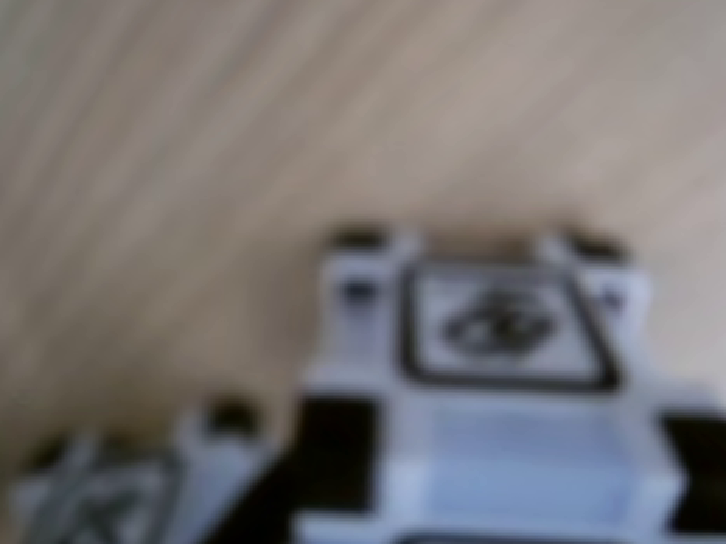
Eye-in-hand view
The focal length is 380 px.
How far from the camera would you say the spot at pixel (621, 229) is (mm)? 88
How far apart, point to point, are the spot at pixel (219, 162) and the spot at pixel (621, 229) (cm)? 9.6
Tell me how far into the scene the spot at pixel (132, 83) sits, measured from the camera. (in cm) 8.0
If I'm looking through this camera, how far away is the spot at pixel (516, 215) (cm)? 8.8
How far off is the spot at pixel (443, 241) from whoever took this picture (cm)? 9.2
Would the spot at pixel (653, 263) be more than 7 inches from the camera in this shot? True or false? False.
